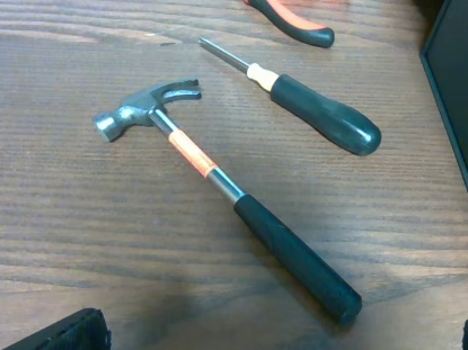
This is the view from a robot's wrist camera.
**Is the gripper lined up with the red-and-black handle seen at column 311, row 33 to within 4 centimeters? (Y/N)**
N.

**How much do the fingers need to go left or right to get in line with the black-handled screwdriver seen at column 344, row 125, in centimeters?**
right by 3.4

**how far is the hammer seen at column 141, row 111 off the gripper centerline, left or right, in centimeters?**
left by 8.6

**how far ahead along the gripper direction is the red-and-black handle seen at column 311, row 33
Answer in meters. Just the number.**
0.222

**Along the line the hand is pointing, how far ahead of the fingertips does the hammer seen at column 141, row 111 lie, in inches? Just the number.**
5.8

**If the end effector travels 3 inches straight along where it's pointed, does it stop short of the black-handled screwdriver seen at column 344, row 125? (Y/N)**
Y.

